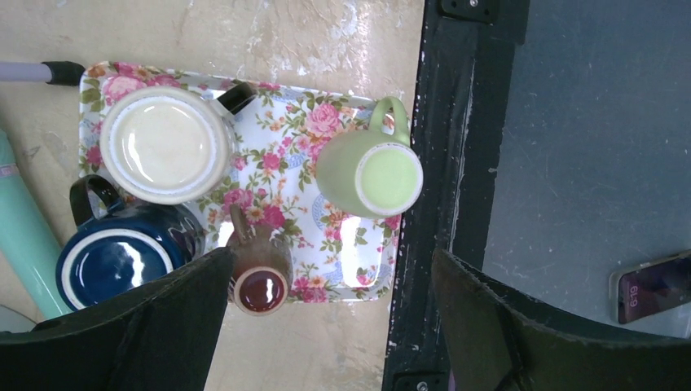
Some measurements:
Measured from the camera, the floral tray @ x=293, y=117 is three hundred forty-four millimetres away.
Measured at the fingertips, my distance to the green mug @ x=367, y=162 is one hundred twenty-nine millimetres.
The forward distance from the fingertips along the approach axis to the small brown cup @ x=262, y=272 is fifty-six millimetres.
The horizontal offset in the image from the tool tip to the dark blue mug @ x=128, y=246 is one hundred forty-seven millimetres left.
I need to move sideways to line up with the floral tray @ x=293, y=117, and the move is forty-eight millimetres left.
